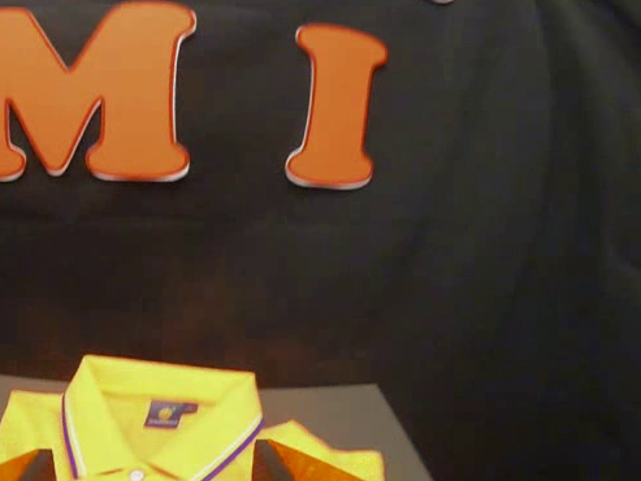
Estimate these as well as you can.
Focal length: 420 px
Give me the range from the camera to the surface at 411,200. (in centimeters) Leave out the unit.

78.9

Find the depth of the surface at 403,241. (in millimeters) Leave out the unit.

814

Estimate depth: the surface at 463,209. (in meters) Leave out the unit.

0.847

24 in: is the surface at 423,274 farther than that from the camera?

Yes.

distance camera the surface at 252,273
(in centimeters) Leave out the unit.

71.5

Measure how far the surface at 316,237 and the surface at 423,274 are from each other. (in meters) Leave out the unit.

0.274

